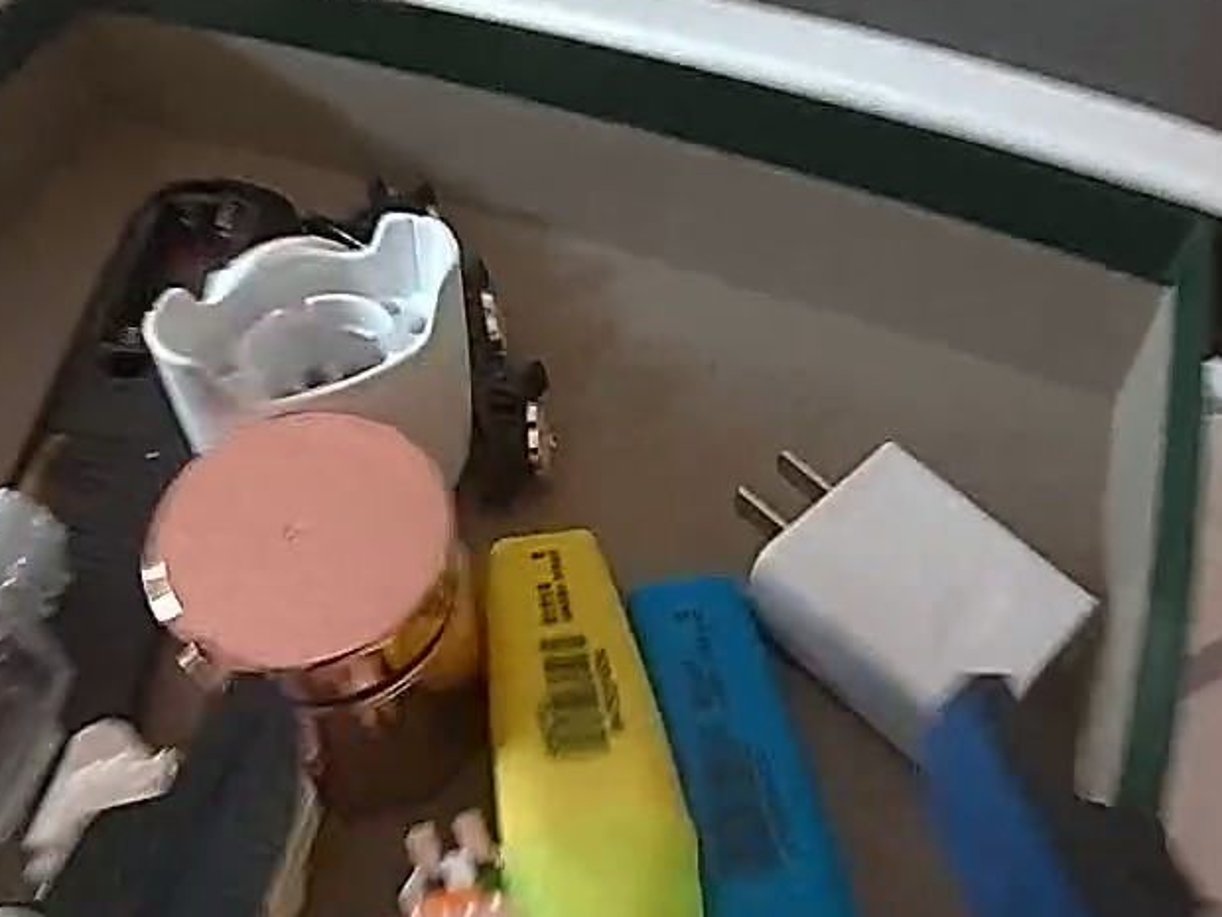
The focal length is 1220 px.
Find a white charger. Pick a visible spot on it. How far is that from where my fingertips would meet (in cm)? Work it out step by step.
Where the fingertips would meet: pixel (620, 726), depth ~ 12.9 cm
White charger: pixel (921, 600), depth ~ 19.8 cm
Ahead = object depth - fingertip depth = 19.8 - 12.9 = 6.9 cm
Right of the fingertips ~ 5.1 cm
Down from the fingertips ~ -0.1 cm
Straight-line distance = sqrt(ahead**2 + right**2 + down**2) = sqrt(6.9**2 + 5.1**2 + (-0.1)**2) = 8.6 cm
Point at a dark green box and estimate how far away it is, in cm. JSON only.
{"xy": [1152, 541], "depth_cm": 18.7}
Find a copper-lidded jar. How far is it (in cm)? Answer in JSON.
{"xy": [310, 580], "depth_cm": 16.4}
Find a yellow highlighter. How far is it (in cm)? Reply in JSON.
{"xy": [590, 777], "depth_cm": 16.3}
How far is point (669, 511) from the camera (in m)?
0.236
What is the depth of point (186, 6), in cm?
27.7
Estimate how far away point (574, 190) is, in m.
0.273
